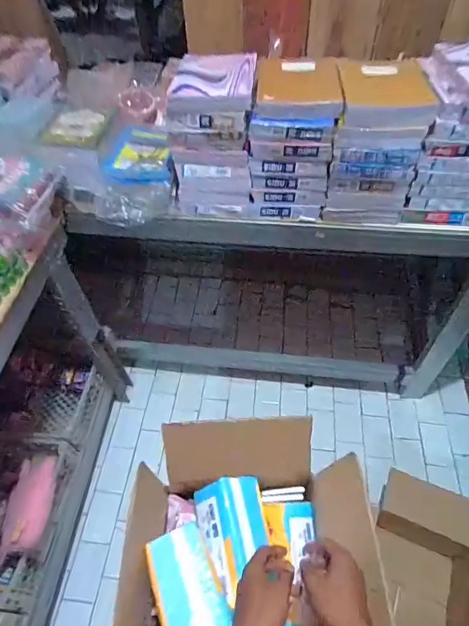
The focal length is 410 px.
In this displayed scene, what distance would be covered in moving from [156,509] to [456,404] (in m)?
1.192

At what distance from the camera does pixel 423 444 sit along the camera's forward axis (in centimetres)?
137.8

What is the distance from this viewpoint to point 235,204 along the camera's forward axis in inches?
36.68

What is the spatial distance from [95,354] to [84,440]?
0.263 m

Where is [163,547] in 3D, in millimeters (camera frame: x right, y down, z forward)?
(-102, 338, 592)

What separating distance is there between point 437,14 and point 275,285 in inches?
40.11

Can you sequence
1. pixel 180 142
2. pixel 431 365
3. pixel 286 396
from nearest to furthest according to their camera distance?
pixel 180 142, pixel 431 365, pixel 286 396

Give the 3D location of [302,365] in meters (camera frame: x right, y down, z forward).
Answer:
(0.263, 0.203, 1.597)

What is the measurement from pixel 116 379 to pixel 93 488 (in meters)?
0.357

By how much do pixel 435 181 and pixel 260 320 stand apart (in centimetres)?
102.4

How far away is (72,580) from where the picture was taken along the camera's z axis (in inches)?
46.59

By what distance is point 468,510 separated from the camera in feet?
3.634

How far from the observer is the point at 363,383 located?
1527 mm

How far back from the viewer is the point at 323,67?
0.852 meters

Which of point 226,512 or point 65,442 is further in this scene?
point 65,442

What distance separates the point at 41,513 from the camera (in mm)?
967

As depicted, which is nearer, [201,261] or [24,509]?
[24,509]

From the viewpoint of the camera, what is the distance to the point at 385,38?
120.0 cm

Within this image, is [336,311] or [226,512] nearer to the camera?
[226,512]

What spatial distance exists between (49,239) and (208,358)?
0.841m

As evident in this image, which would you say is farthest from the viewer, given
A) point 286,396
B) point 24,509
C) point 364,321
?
point 364,321

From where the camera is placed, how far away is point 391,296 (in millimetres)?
1622

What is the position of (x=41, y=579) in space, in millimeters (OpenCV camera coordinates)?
(-494, 683, 1052)
